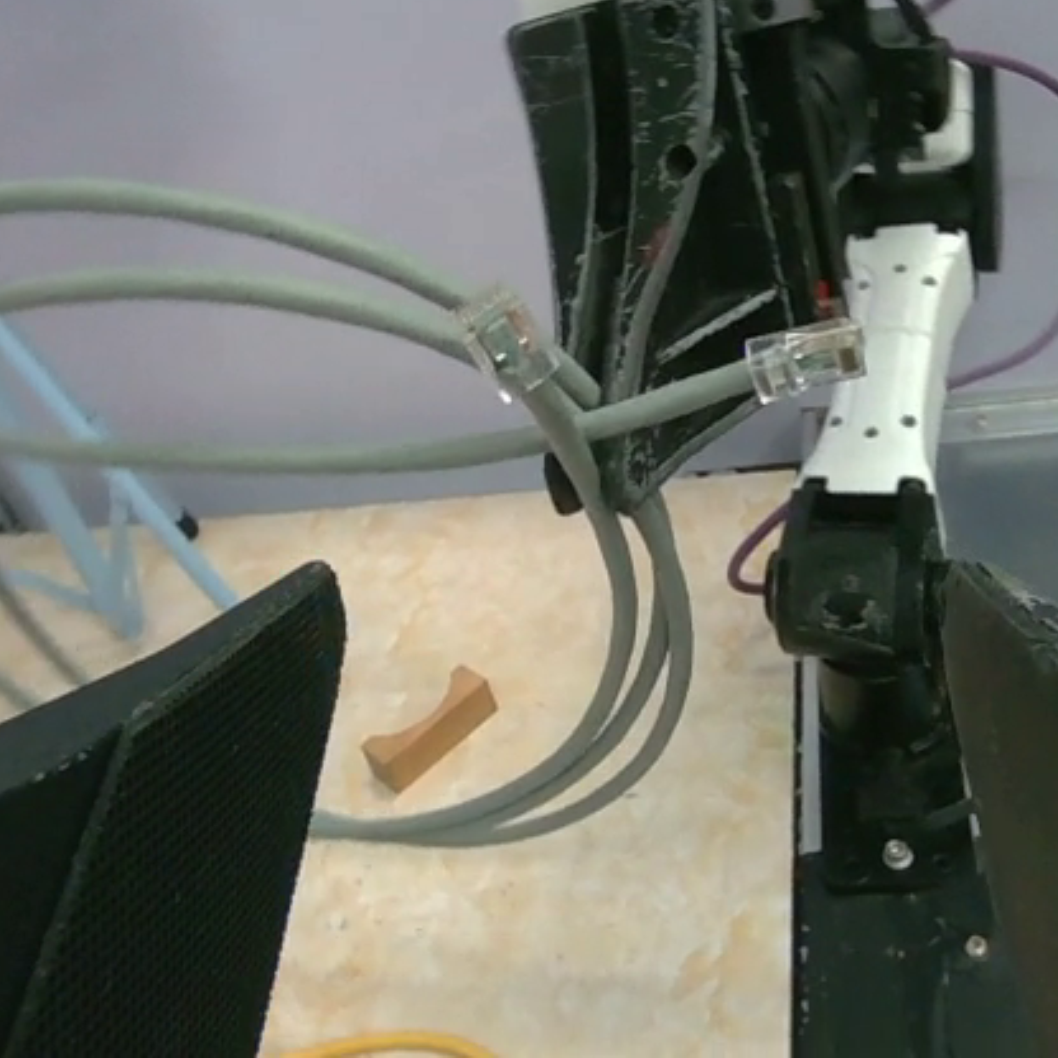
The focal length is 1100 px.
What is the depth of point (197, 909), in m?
0.10
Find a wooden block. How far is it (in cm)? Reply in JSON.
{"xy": [405, 754], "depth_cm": 60.6}
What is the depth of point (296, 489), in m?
0.90
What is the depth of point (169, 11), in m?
0.72
